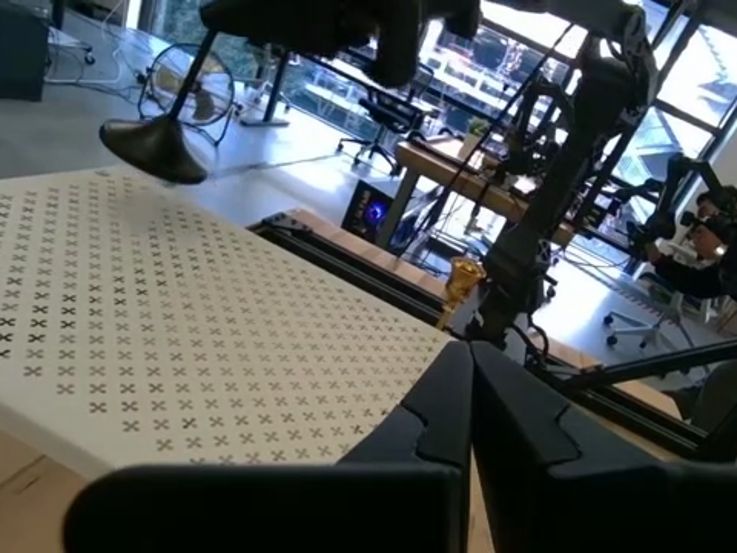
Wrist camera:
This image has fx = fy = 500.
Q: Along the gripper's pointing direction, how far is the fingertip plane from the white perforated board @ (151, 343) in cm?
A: Approximately 13.3 cm.
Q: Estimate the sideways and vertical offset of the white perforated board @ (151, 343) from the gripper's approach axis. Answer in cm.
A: The gripper should go 15.3 cm left and 6.2 cm down.
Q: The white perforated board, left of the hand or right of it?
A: Should be left.
